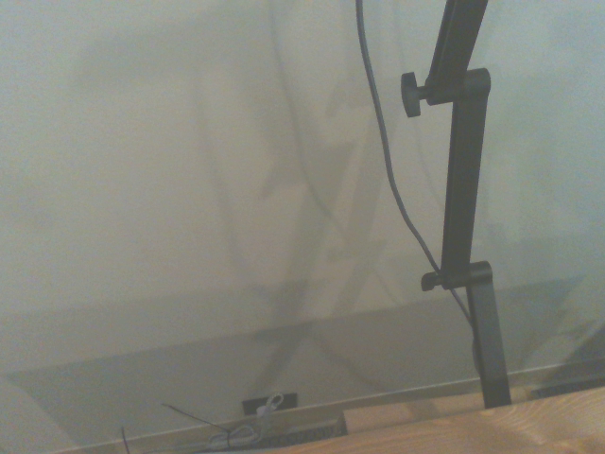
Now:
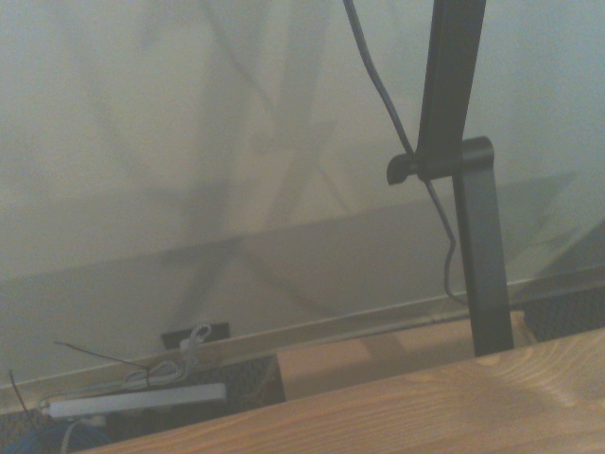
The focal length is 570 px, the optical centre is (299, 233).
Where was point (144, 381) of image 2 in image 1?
[225, 442]
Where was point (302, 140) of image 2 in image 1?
[362, 252]
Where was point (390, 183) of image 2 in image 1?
[423, 290]
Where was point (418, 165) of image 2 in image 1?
[441, 279]
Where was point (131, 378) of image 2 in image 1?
[215, 439]
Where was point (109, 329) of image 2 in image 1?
[203, 395]
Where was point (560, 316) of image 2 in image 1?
hidden
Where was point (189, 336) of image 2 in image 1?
[265, 403]
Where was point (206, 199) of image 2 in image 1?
[288, 293]
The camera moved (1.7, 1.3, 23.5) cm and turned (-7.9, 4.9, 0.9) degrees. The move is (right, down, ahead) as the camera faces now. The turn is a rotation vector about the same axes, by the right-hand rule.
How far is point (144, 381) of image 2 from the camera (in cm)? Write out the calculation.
In image 1: (225, 442)
Lens distortion: small
Without the rotation = (225, 442) rotated by (7.9, -4.9, -0.9) degrees = (181, 360)
Parallax in x = 181 - 144 = 37 px
Pixels from centre = 181 - 299 = -118 px
Depth = (focal length * move right - pixels from centre * move ahead) / parallax = (570 * 1.7 - (-118) * 23.5) / 37 = (969 - (-2773)) / 37 = 3742 / 37 = 101.1 cm
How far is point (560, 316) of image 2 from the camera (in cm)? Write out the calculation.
In image 1: hidden, so can't triangulate
Estimated depth: about 107.0 cm
